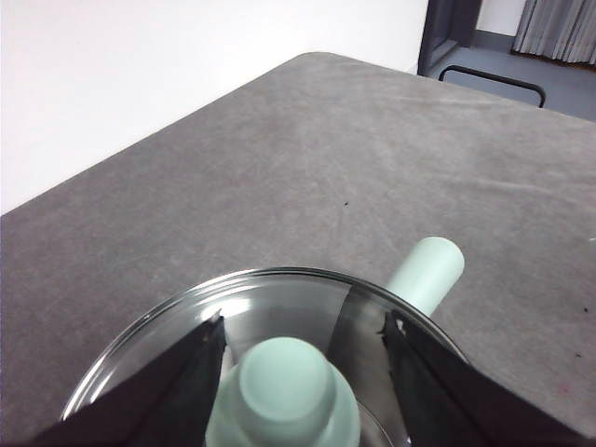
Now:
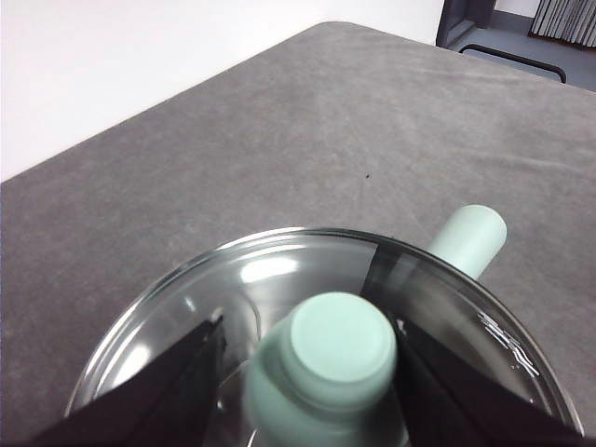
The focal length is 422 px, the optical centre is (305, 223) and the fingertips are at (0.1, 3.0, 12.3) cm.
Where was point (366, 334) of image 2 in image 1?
[305, 377]
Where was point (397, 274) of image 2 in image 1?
[360, 310]
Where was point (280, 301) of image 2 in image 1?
[251, 337]
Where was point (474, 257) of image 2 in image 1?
[431, 288]
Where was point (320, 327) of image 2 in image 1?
[265, 371]
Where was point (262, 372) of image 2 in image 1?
[217, 413]
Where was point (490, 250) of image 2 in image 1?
[446, 281]
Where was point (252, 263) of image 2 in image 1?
[222, 302]
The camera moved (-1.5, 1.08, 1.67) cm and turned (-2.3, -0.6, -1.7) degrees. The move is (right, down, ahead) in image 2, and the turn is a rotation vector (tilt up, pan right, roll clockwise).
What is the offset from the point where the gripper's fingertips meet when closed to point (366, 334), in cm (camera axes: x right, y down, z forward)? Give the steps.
Same point in image 1: (305, 377)
Lens distortion: small
With the camera's turn undone = (305, 377) rotated by (2.3, 0.6, 1.7) degrees = (305, 358)
Parallax in x = 305 - 366 = -61 px
Pixels from centre = 305 - 305 = 0 px
Depth = (focal length · move right - pixels from centre · move ahead) / parallax = (422 · (-1.5) - 0 · 1.67) / (-61) = (-633 - 0) / (-61) = -633 / (-61) = 10.4 cm
Right of the camera = (x - centre x) · depth / focal length = (366 - 305) · 10.4 / 422 = 1.5 cm
Down from the camera = (y - centre y) · depth / focal length = (334 - 223) · 10.4 / 422 = 2.7 cm
From the fingertips = (right, down, depth) - fingertips = (1.5, 2.7, 10.4) - (0.1, 3.0, 12.3) = (1.4, -0.3, -1.9) cm
If I closed now, would that point be between the fingertips? yes
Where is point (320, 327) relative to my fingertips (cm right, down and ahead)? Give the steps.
Same point in image 1: (265, 371)
Lens distortion: small
With the camera's turn undone = (265, 371) rotated by (2.3, 0.6, 1.7) degrees = (266, 351)
Parallax in x = 266 - 320 = -54 px
Pixels from centre = 266 - 305 = -39 px
Depth = (focal length · move right - pixels from centre · move ahead) / parallax = (422 · (-1.5) - (-39) · 1.67) / (-54) = (-633 - (-65.13)) / (-54) = -567.87 / (-54) = 10.5 cm
Right of the camera = (x - centre x) · depth / focal length = (320 - 305) · 10.5 / 422 = 0.4 cm
Down from the camera = (y - centre y) · depth / focal length = (327 - 223) · 10.5 / 422 = 2.6 cm
From the fingertips = (right, down, depth) - fingertips = (0.4, 2.6, 10.5) - (0.1, 3.0, 12.3) = (0.3, -0.4, -1.8) cm
If I closed now, would that point be between the fingertips? yes
